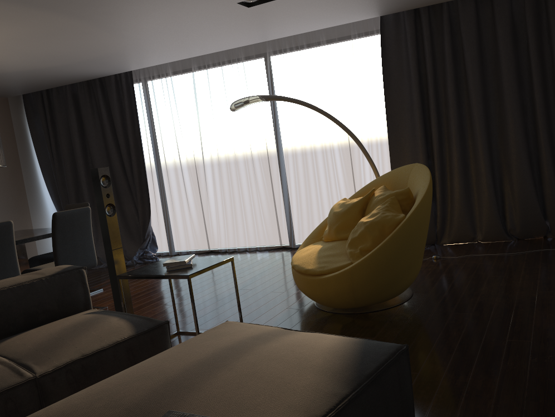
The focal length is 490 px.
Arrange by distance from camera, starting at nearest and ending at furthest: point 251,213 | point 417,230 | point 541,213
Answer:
1. point 417,230
2. point 541,213
3. point 251,213

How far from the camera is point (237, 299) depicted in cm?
340

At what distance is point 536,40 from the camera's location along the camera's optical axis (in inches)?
176

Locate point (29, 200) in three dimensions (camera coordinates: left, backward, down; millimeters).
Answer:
(3590, -7609, -111)

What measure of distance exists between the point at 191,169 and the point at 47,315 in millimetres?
3944

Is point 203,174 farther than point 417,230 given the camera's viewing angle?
Yes

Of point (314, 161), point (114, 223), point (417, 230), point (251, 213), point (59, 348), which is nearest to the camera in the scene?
point (59, 348)

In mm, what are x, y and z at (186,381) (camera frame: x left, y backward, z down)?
(320, -1793, 613)

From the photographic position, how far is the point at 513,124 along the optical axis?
4661mm

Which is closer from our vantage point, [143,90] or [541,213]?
[541,213]

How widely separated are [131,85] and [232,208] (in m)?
2.16

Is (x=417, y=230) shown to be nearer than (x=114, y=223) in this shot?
Yes

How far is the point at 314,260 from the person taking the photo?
3638 millimetres

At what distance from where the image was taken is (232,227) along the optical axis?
264 inches

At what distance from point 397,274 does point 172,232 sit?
4.54 meters

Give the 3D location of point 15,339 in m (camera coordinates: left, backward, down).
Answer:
(1.32, -2.66, 0.66)

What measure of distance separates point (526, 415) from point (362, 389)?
0.83 m

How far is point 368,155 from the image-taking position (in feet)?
15.4

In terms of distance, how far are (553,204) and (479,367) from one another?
301 centimetres

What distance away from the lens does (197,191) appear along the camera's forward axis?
22.4 feet

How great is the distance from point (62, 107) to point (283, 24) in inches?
156

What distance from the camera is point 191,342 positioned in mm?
2291

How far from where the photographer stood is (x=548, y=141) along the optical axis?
4575mm
